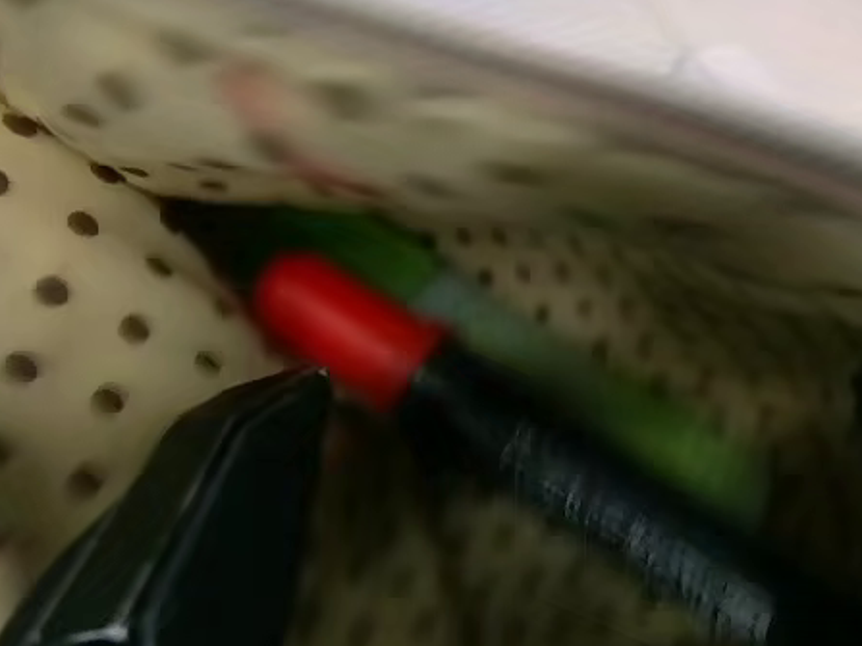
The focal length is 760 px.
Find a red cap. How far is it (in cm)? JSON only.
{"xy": [330, 319], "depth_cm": 10.6}
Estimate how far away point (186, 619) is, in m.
0.061
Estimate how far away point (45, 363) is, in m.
0.081
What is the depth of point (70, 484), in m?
0.077
